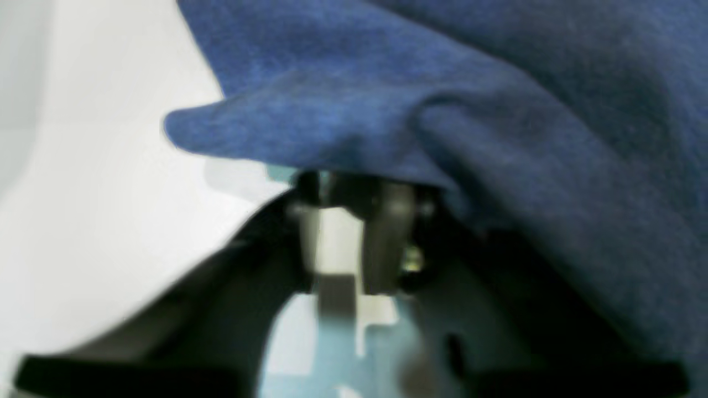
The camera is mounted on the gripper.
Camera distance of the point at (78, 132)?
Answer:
14.1 cm
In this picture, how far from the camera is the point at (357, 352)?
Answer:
12.5 cm
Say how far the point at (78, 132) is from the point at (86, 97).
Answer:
1.7 cm
